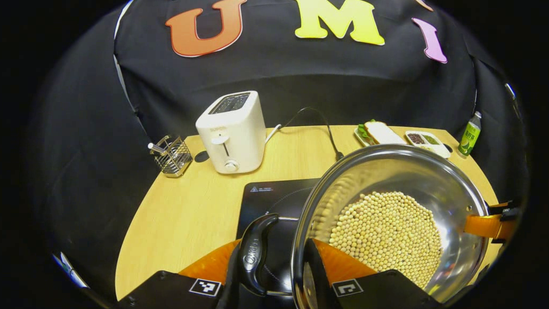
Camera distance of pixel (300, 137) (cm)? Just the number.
50.4
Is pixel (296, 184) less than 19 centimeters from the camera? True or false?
false
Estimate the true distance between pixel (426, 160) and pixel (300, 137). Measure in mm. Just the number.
372
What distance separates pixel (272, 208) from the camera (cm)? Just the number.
25.3
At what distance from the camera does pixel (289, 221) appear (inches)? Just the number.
9.0
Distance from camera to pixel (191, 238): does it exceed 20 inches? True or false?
false
